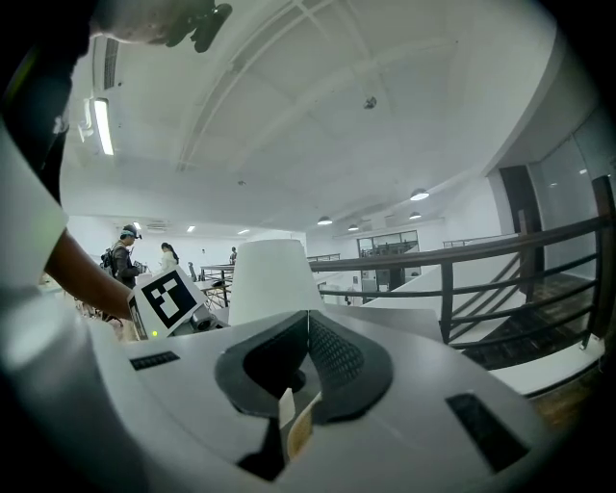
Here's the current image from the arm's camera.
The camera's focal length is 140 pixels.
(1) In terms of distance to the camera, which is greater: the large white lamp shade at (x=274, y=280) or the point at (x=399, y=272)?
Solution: the point at (x=399, y=272)
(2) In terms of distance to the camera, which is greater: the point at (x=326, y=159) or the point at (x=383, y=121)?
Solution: the point at (x=326, y=159)
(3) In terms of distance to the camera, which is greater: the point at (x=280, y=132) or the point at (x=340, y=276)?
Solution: the point at (x=340, y=276)
